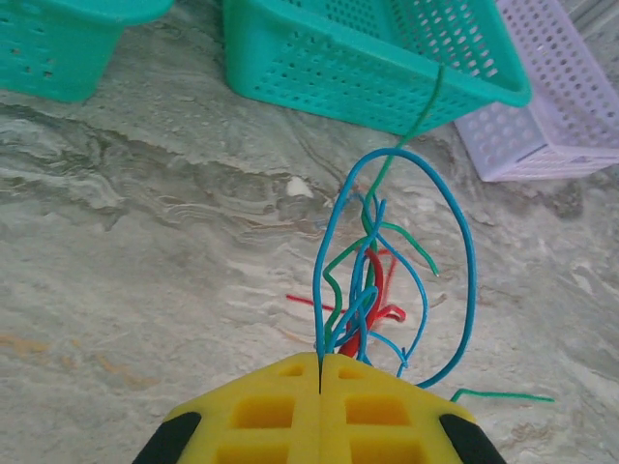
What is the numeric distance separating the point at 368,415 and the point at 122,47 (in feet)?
0.963

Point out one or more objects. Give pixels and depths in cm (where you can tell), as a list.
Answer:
- cables (371,290)
- lilac basket (527,145): 35.9 cm

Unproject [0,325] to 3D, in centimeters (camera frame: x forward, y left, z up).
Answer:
(17.6, 14.7, -4.3)

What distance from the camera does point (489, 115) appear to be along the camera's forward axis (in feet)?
1.280

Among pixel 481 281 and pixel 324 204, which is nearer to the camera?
pixel 324 204

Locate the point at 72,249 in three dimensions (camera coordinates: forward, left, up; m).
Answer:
(0.202, 0.130, -0.009)

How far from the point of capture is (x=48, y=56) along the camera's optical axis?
0.184 m

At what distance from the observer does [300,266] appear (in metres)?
0.264

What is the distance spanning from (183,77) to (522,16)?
0.561 metres

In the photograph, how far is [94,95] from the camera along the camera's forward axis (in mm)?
242

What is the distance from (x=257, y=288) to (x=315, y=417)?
184 mm

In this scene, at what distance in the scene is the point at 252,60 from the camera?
25.1 centimetres

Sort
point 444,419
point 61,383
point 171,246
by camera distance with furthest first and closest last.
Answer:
point 171,246
point 61,383
point 444,419

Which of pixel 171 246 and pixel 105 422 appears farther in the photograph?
pixel 171 246

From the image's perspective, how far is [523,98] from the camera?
29.4cm

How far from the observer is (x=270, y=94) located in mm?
293

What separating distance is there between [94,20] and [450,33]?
1.072 ft

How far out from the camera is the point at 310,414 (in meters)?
0.064
